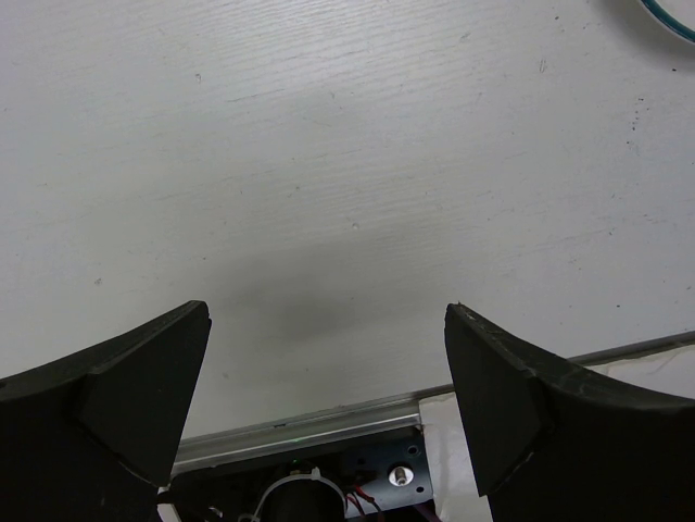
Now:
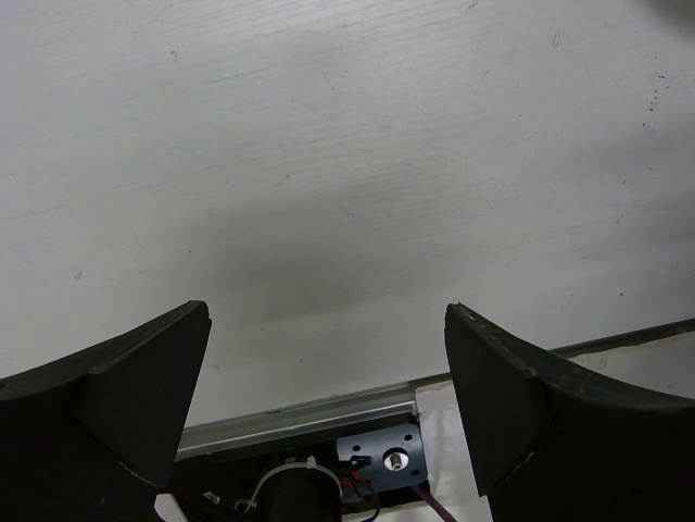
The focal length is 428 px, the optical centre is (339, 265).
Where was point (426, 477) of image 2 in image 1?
[431, 496]
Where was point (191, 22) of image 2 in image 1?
[215, 48]
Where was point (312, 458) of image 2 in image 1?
[316, 469]
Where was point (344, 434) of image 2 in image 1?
[348, 447]
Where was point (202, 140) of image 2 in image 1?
[220, 154]
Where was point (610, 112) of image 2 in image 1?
[596, 131]
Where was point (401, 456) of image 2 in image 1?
[405, 470]
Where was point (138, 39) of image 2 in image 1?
[167, 63]
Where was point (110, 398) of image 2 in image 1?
on the gripper
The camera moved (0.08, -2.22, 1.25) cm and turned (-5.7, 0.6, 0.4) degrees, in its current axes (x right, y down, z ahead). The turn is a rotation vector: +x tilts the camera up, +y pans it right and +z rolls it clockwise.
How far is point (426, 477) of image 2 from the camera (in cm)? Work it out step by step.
Same point in image 1: (431, 496)
Lens distortion: small
Corrected for the turn = (431, 496) rotated by (5.7, -0.6, -0.4) degrees = (424, 443)
Shift in y = 443 - 477 = -34 px
Pixels from centre = 443 - 265 = 178 px
Depth = (focal length * move down - pixels from centre * move ahead) / shift = (428 * (-2.22) - 178 * 1.25) / (-34) = (-950.16 - 222.5) / (-34) = -1172.66 / (-34) = 34.5 cm
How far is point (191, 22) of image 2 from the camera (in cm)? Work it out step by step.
Same point in image 1: (215, 48)
Lens distortion: small
Corrected for the turn = (215, 48) rotated by (5.7, -0.6, -0.4) degrees = (201, -8)
Shift in y = -8 - 22 = -30 px
Pixels from centre = -8 - 265 = -273 px
Depth = (focal length * move down - pixels from centre * move ahead) / shift = (428 * (-2.22) - (-273) * 1.25) / (-30) = (-950.16 - (-341.25)) / (-30) = -608.91 / (-30) = 20.3 cm
